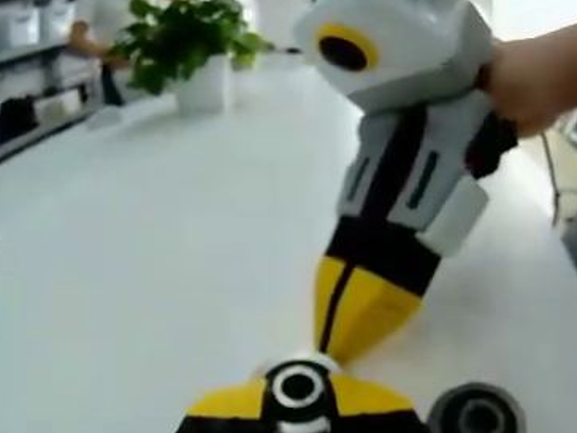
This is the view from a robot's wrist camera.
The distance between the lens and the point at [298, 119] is 581 mm.
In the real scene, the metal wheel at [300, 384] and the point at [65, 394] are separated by 128 mm, point to point.
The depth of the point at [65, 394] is 133 mm.
